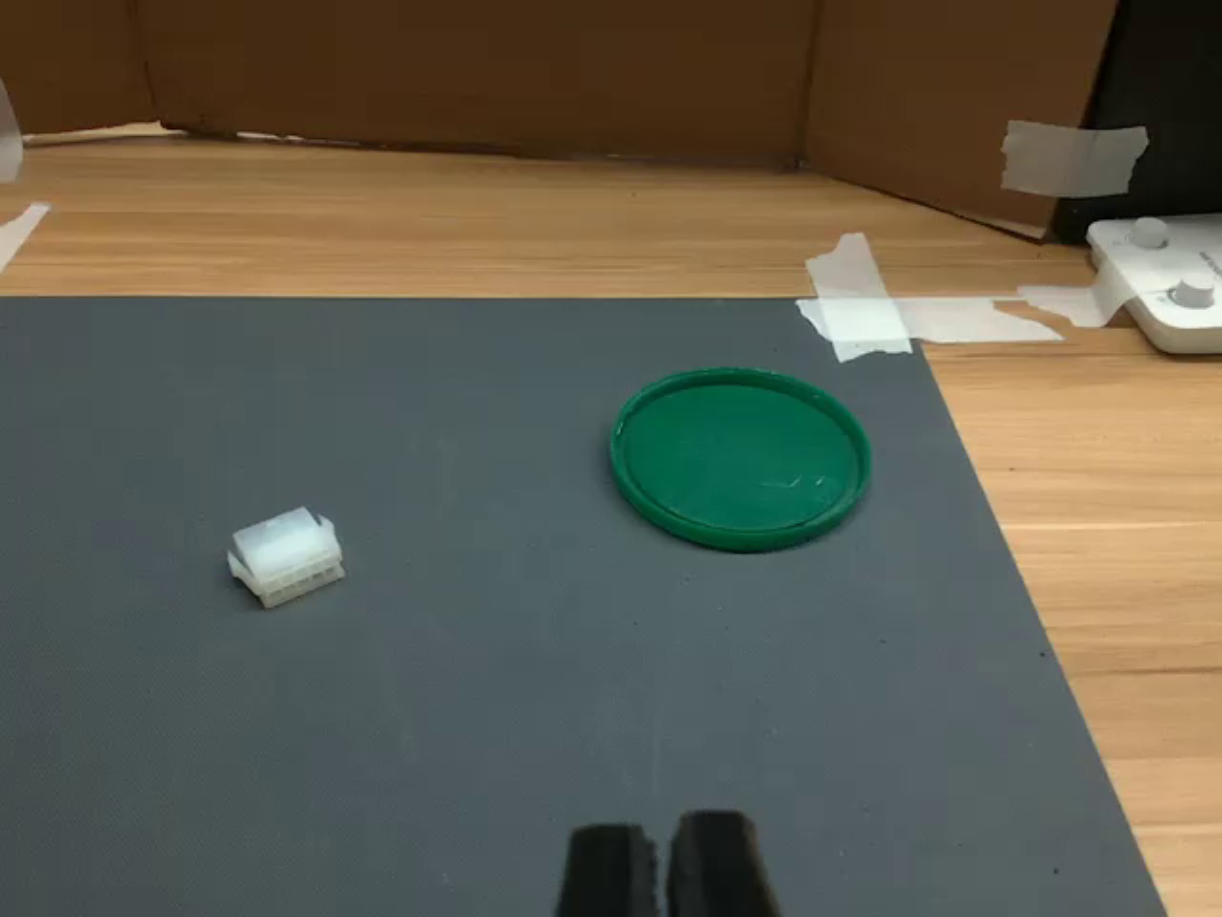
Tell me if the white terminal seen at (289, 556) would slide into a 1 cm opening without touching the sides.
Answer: No.
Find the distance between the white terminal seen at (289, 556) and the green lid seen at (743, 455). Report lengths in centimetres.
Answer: 15.1 cm.
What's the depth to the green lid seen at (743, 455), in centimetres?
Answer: 39.1 cm.
